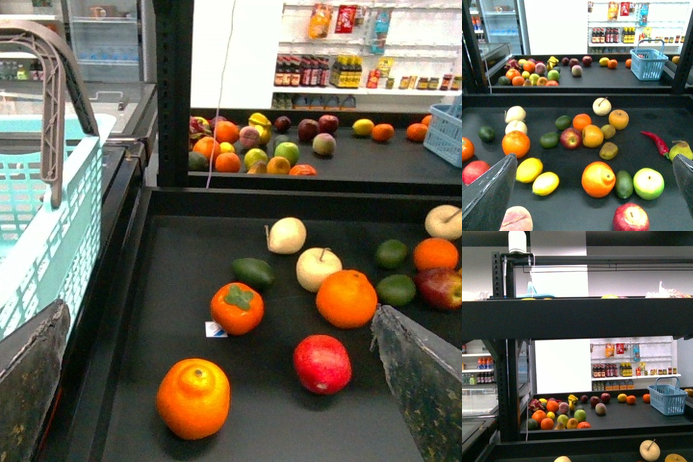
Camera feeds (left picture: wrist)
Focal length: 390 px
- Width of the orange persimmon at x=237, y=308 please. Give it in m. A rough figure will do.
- around 0.08 meters
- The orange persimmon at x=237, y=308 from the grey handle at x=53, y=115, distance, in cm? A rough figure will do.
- around 44 centimeters
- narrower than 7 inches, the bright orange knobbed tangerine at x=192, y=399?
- yep
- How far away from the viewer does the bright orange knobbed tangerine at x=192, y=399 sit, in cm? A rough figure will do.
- around 45 centimeters
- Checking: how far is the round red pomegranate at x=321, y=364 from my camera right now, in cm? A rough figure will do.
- around 52 centimeters
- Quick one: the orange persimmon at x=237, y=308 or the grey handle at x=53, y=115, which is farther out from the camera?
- the orange persimmon
